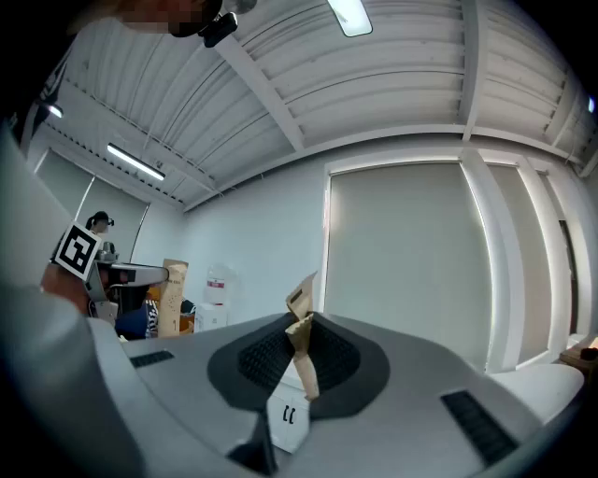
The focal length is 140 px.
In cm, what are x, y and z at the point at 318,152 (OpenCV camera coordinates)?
(22.4, -116.8, 168.5)

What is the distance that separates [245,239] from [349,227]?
1.332 metres

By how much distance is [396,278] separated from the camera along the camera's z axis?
104.9cm

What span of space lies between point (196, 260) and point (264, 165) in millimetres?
2186

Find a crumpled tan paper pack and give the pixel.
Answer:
(301, 350)

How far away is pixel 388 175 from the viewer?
4.400 feet

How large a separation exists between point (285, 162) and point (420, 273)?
1.967 metres

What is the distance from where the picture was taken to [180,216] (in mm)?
3269

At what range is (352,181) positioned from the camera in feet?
4.983

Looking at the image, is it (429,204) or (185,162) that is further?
(185,162)

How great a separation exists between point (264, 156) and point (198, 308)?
2236 mm

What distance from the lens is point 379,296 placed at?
3.501ft

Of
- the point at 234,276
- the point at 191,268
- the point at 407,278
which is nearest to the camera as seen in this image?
the point at 407,278

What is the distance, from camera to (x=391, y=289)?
3.404ft

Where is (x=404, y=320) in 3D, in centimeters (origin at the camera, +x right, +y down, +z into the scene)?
(84.1, 65.5, 91.2)

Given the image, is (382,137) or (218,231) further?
(218,231)

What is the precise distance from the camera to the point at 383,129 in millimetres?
1124

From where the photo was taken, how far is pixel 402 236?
3.685 ft
